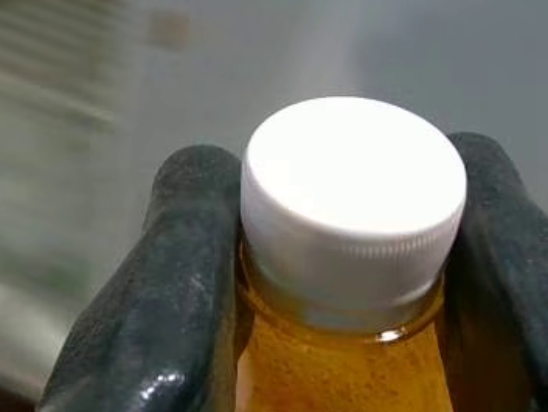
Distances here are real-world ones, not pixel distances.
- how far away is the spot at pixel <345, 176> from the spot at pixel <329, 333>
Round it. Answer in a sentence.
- The spot at pixel <329, 333> and the spot at pixel <345, 176> sit about 2 centimeters from each other.
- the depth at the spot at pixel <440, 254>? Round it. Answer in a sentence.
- The camera sees the spot at pixel <440, 254> at a depth of 7 centimeters.
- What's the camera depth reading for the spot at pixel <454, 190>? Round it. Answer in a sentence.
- The distance between the lens and the spot at pixel <454, 190> is 7 centimeters.
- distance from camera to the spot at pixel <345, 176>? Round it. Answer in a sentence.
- The depth of the spot at pixel <345, 176> is 7 centimeters.
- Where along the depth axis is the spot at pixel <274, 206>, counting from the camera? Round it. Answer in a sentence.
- The estimated depth of the spot at pixel <274, 206> from the camera is 7 centimeters.
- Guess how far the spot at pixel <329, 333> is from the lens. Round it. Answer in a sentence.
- The spot at pixel <329, 333> is at a depth of 8 centimeters.
